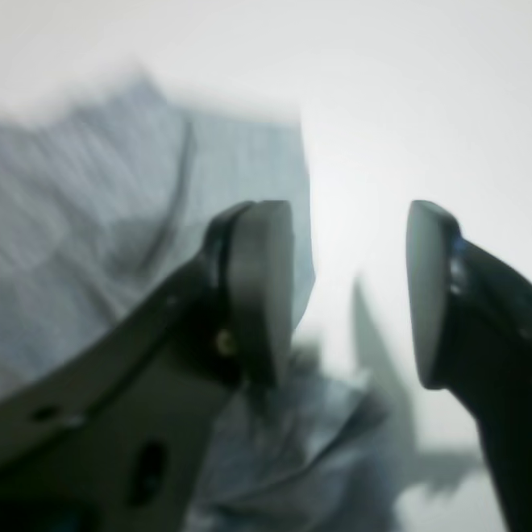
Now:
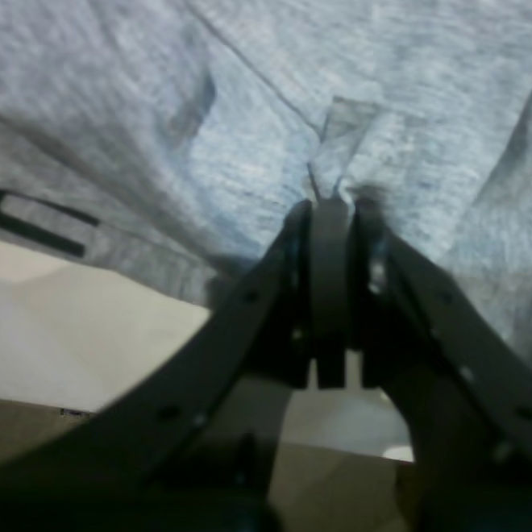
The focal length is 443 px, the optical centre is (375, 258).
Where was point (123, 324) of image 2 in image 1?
out of view
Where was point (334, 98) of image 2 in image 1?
out of view
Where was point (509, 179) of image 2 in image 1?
out of view
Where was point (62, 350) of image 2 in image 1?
out of view
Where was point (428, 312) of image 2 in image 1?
on the gripper
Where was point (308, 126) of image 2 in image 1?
out of view
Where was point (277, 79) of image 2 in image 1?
out of view
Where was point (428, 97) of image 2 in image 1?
out of view
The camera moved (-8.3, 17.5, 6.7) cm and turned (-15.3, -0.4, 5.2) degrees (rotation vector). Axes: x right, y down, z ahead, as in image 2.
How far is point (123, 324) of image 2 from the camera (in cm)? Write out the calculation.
Match in image 1: out of view, so can't triangulate
Estimated depth ≈ 16.2 cm
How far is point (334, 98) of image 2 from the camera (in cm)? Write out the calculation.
Match in image 1: out of view, so can't triangulate
Estimated depth ≈ 14.7 cm
